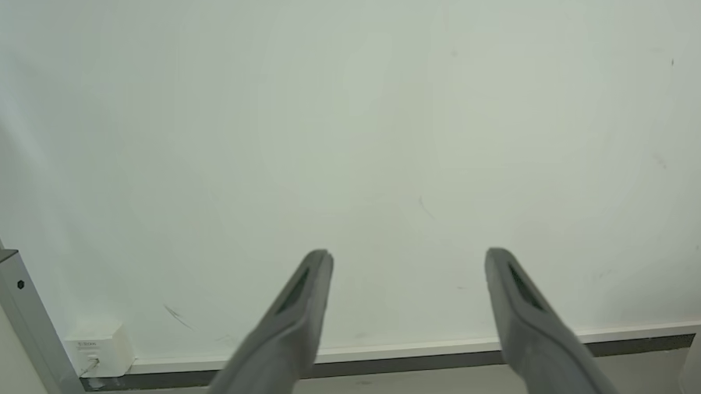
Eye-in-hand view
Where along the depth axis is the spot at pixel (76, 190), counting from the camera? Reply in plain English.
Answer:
672 millimetres from the camera.
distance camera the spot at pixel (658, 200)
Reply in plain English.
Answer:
About 623 millimetres.
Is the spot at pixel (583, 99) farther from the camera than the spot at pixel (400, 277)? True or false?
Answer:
False
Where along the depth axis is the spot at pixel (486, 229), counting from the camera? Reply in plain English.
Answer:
That's 658 millimetres.
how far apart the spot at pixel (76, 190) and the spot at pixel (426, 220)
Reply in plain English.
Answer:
Approximately 584 millimetres.
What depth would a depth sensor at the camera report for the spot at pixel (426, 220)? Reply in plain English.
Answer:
About 659 millimetres from the camera.
